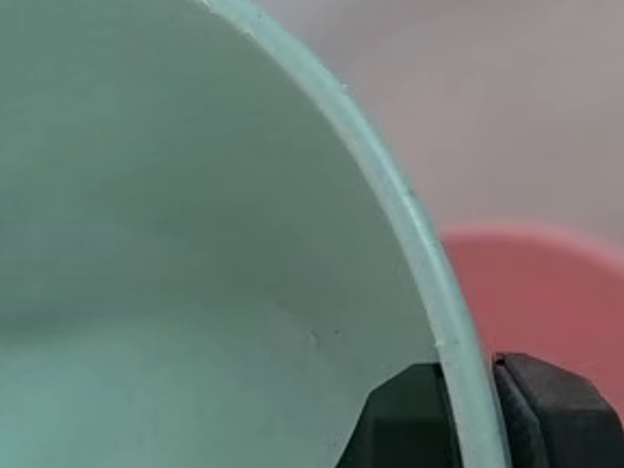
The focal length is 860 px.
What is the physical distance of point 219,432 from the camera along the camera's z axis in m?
0.123

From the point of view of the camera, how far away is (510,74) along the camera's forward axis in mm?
266

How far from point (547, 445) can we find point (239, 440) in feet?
0.209

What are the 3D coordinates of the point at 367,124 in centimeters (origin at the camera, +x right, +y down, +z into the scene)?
(0.5, -0.9, 7.6)

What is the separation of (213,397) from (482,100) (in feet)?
0.563

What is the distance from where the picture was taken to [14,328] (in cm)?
14.2

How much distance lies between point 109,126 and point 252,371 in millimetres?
38

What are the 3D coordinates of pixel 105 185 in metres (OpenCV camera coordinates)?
(-0.029, -0.007, 0.125)

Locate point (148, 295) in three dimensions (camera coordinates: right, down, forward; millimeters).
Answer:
(-24, 9, 131)

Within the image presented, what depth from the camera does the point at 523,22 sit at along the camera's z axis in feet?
0.893

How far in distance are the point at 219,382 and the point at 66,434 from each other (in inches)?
1.18

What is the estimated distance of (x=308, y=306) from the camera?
112 mm

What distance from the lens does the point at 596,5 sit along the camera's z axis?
0.257 metres

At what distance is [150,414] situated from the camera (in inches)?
5.12

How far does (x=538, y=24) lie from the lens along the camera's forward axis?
268 mm

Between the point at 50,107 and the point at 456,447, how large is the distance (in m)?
0.077

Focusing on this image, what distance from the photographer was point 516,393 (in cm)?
7.3
